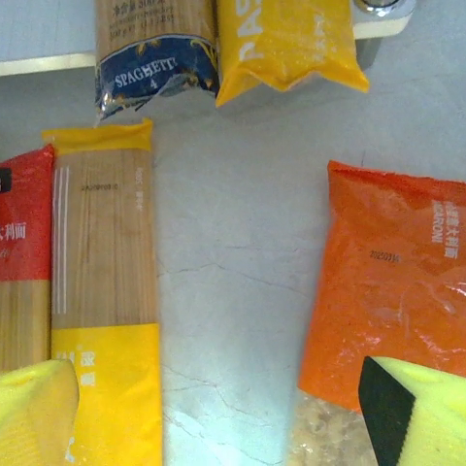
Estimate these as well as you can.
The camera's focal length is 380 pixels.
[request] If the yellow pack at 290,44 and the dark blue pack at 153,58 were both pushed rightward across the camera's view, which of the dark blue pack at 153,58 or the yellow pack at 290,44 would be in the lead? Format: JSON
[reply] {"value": "the yellow pack"}
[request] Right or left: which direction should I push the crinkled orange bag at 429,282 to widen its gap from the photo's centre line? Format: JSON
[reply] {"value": "right"}
